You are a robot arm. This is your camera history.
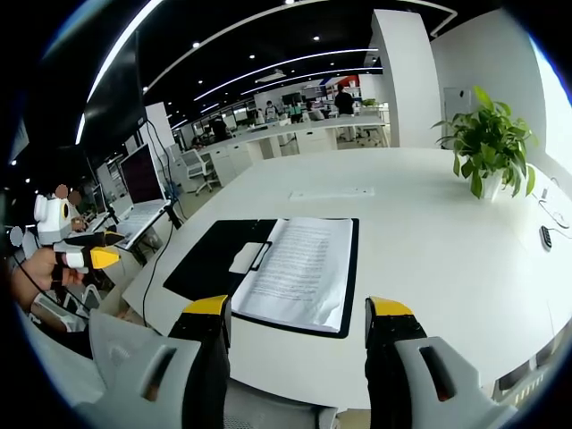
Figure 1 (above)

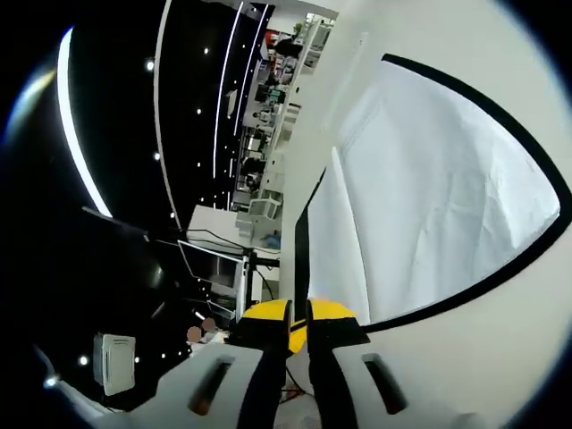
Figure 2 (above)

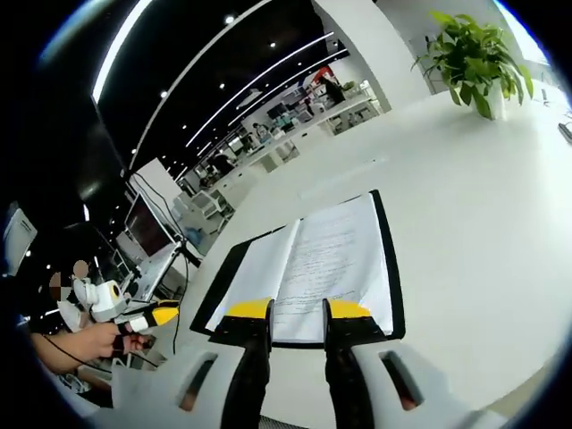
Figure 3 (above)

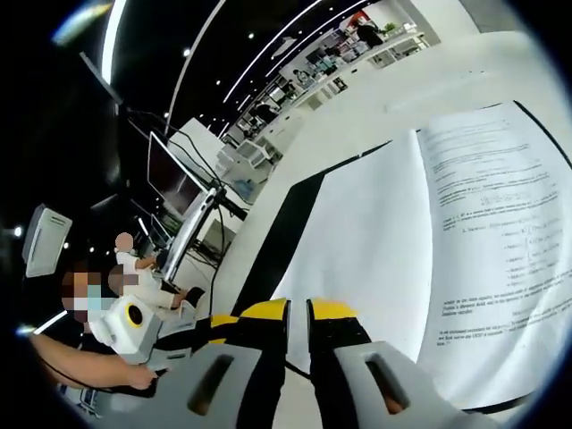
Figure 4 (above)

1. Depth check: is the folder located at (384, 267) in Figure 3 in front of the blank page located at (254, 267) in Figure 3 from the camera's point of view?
yes
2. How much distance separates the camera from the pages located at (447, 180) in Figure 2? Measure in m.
0.10
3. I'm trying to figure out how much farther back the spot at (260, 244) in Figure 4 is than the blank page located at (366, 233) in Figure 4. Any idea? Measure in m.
0.19
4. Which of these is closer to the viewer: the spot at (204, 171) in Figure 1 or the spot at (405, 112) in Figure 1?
spot at (405, 112) in Figure 1
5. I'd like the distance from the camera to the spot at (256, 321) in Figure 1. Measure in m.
0.30
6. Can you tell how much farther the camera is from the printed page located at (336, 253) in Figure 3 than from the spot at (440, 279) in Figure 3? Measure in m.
0.14
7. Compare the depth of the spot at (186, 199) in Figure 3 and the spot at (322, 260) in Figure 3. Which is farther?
spot at (186, 199) in Figure 3
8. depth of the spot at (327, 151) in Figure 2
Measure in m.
0.41
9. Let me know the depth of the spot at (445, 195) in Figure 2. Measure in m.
0.10
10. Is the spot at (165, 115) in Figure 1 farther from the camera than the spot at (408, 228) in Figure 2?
yes
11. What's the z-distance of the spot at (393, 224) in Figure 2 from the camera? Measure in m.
0.16
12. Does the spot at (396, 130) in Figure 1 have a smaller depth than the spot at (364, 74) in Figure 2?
no
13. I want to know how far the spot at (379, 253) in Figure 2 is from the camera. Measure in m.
0.17
